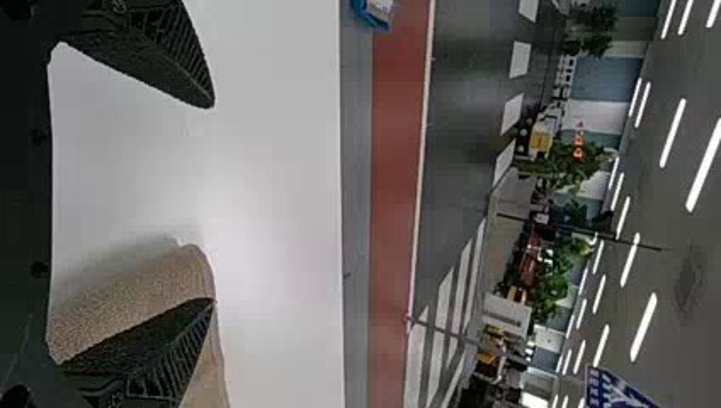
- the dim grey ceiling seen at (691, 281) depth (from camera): 450 cm.
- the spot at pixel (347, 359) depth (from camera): 268 cm.
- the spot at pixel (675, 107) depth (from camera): 701 cm.
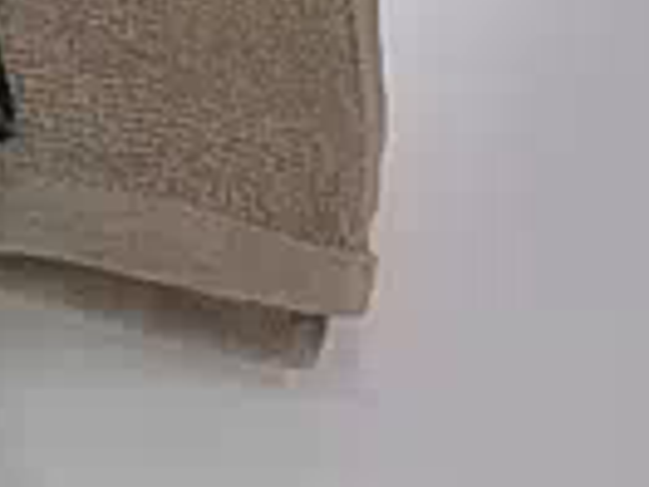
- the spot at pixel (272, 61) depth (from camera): 25 cm.
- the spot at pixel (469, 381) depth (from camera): 29 cm.
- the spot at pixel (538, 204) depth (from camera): 33 cm.
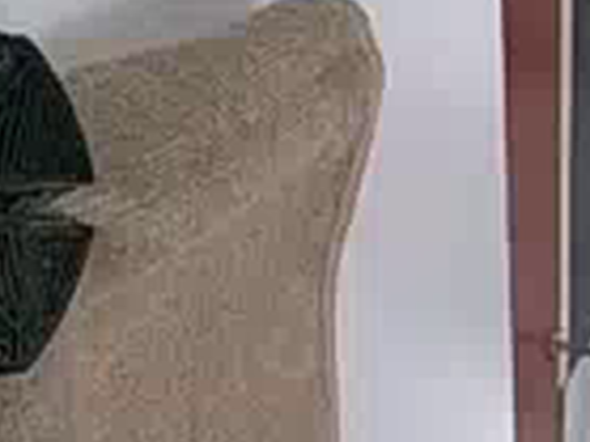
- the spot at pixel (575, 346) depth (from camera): 346 cm.
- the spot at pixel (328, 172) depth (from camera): 36 cm.
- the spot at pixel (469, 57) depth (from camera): 46 cm.
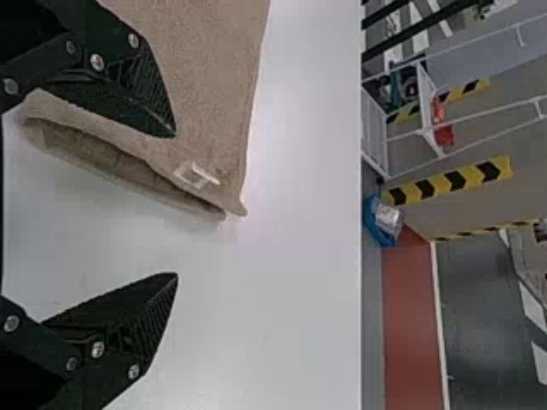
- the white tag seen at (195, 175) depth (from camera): 31 cm.
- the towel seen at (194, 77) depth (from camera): 34 cm.
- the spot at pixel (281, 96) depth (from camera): 44 cm.
